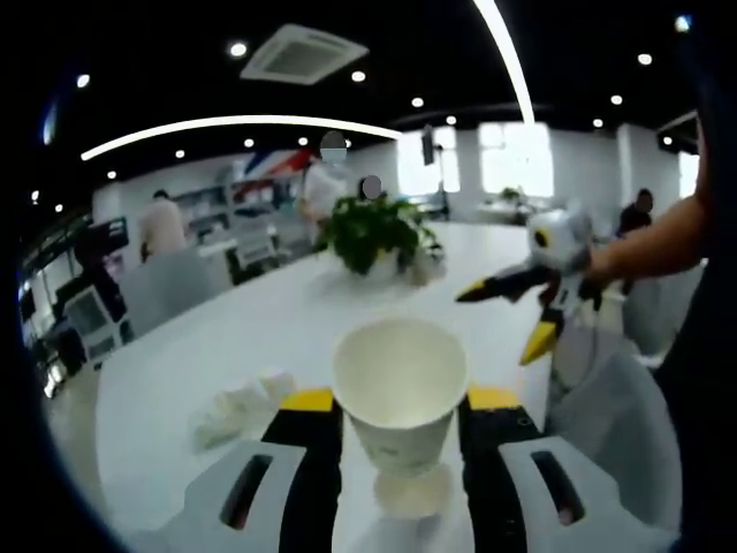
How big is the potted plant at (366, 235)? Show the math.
Physical size ≈ 37.6 cm
Opposite edges: (319, 238), (432, 232)
Size in pixels = √((432 − 319)² + (238 − 232)²) = 113 px
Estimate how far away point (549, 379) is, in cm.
34.4
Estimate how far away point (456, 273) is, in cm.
86.4
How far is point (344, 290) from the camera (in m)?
0.809
